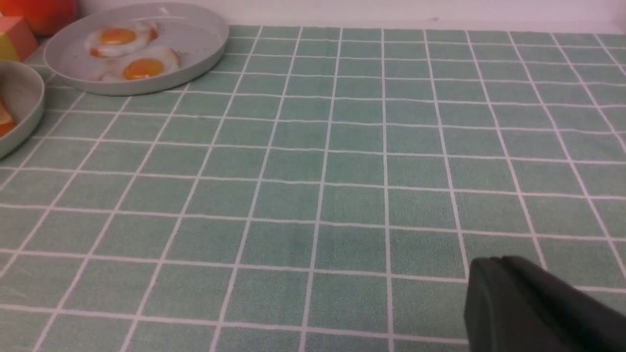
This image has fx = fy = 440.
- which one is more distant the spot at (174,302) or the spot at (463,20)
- the spot at (463,20)
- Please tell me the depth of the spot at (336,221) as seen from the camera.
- 311 mm
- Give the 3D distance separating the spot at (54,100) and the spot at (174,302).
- 281 mm
